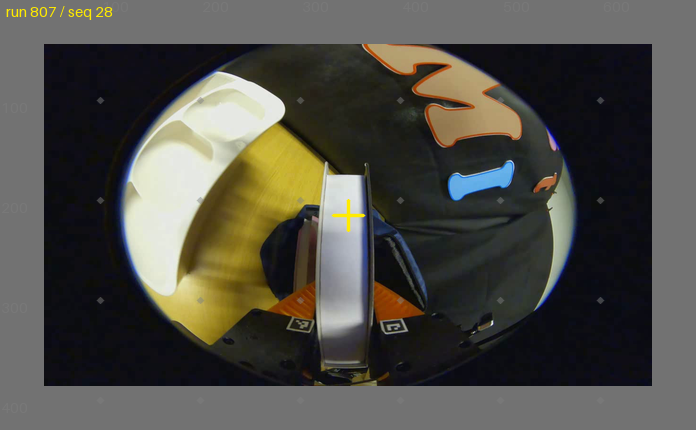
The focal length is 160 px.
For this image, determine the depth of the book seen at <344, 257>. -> Roughly 10.4 centimeters from the viewpoint.
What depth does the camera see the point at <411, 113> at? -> Around 22.2 centimeters.
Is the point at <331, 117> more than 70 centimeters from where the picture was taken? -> No.
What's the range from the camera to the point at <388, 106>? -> Looks like 22.0 centimeters.
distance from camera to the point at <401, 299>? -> It's roughly 9.7 centimeters from the lens.
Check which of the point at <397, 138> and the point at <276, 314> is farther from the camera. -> The point at <397, 138> is more distant.
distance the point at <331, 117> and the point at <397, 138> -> Close to 16.2 centimeters.
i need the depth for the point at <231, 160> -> I'd estimate 8.5 centimeters.
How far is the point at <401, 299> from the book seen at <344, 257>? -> About 6.0 centimeters.
